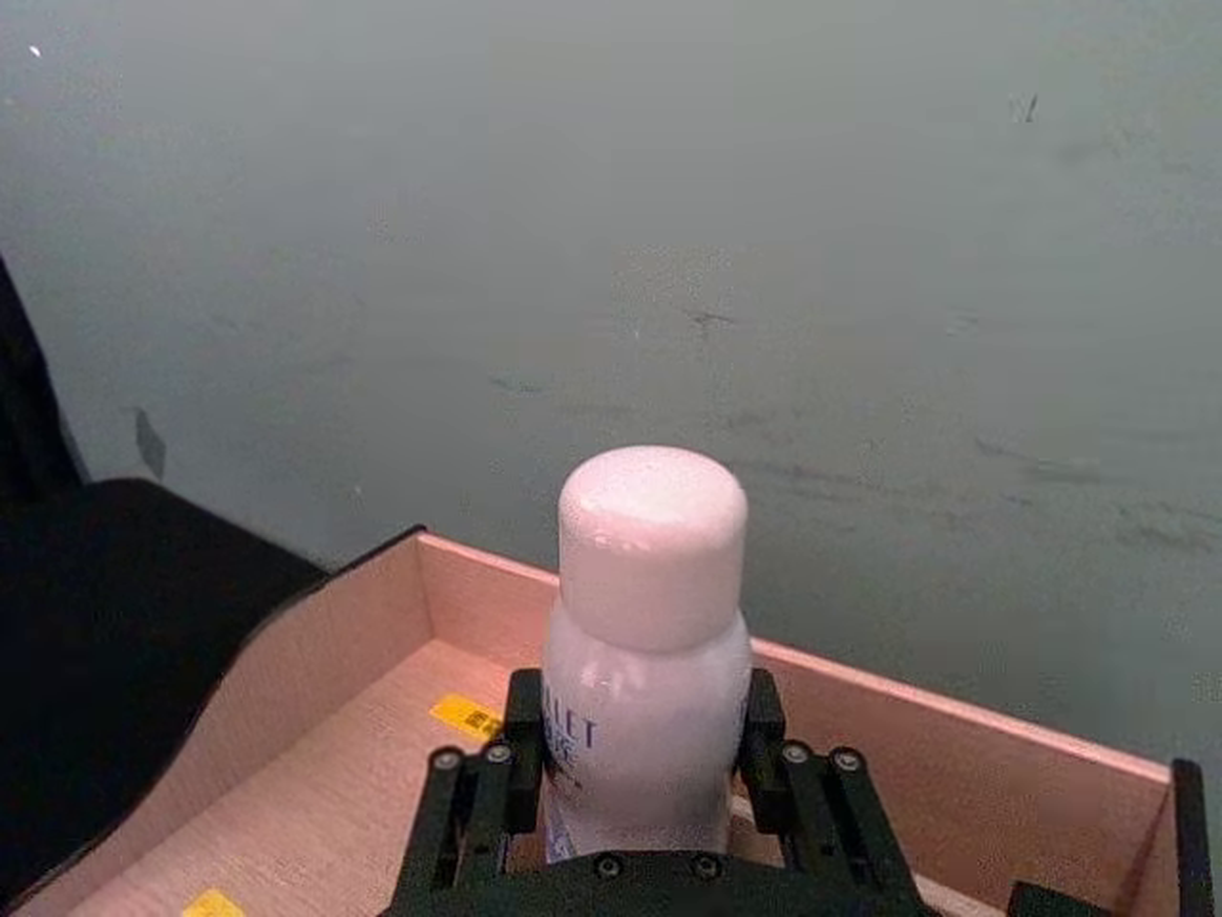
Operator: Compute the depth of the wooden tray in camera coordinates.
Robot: 26.8 centimeters.
